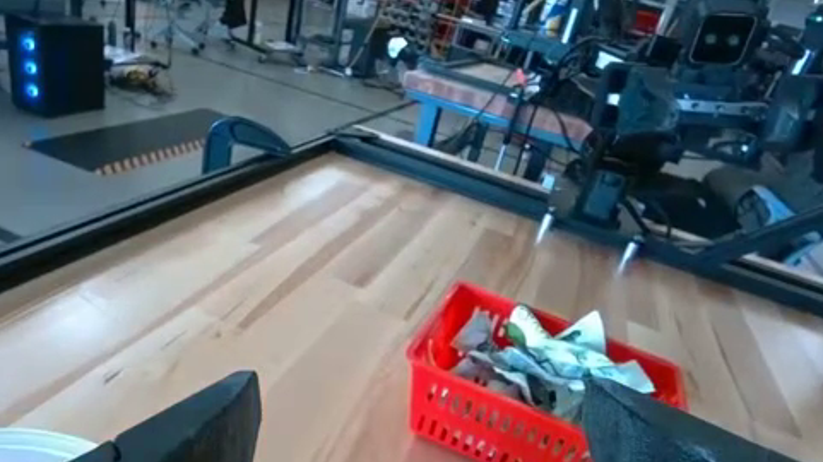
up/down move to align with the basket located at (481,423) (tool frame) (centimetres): down by 10.3
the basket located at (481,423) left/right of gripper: right
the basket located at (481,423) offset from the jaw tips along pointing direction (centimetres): 16.3
